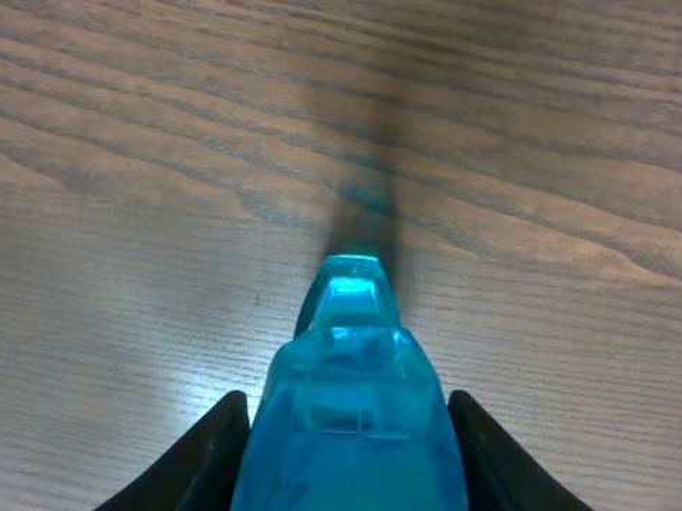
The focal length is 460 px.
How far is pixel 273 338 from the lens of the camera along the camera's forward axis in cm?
21.4

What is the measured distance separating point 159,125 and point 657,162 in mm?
219

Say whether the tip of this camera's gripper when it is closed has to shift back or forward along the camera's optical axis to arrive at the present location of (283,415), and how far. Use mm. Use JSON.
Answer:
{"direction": "back", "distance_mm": 28}

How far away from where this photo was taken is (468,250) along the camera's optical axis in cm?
20.8

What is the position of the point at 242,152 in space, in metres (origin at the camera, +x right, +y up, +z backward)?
(-0.043, 0.045, -0.203)

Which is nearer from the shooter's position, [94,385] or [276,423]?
[276,423]

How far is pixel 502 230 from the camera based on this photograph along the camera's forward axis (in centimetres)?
20.6

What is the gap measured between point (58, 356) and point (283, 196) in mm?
132

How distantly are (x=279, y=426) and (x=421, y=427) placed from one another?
0.81 inches

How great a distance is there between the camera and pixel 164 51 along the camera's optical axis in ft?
0.646

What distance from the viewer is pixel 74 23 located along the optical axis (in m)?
0.195

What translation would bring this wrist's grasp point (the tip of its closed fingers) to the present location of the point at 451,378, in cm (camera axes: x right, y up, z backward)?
(5.3, -2.4, -12.1)

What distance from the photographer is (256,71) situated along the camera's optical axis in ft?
0.649

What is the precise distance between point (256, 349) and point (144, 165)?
97 mm

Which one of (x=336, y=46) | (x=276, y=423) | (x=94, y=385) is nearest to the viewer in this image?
(x=276, y=423)

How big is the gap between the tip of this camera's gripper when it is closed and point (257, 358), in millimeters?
126

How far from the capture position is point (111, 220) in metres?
0.207

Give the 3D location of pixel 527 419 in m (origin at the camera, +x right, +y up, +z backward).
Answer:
(0.089, -0.078, -0.219)

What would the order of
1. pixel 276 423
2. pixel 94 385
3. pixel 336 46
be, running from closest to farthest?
pixel 276 423 < pixel 336 46 < pixel 94 385

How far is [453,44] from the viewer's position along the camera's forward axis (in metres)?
0.195

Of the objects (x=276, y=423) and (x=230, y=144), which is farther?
(x=230, y=144)

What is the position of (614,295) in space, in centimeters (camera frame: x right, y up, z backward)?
(12.5, -1.8, -21.0)

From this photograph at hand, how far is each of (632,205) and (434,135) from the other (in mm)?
94

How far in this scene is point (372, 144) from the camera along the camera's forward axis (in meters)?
0.202

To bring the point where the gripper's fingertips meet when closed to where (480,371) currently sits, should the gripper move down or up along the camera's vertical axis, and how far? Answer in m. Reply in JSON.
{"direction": "down", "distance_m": 0.020}

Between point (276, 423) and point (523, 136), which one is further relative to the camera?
point (523, 136)

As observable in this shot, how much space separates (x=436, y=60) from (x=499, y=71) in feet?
0.089
